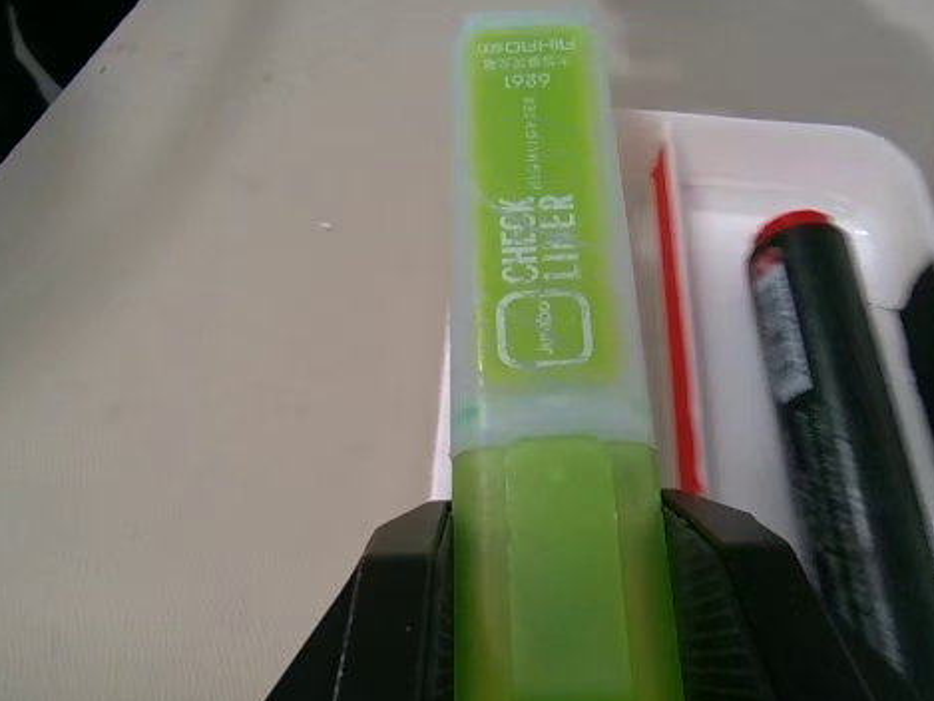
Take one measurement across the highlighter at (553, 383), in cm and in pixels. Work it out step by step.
Actual span: about 2.4 cm
Endpoints: (452, 385), (647, 382)
Apparent span = sqrt((647 - 452)^2 + (385 - 382)^2) = 195 px
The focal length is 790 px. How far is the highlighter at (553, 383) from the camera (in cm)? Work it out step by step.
Distance from the camera = focal length * actual span / apparent span = 790 * 2.4 / 195 = 9.7 cm
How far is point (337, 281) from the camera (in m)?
0.16
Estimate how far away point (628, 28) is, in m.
0.20
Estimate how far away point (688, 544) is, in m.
0.08
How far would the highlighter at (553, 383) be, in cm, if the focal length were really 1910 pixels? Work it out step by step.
Distance from the camera = focal length * actual span / apparent span = 1910 * 2.4 / 195 = 23.5 cm
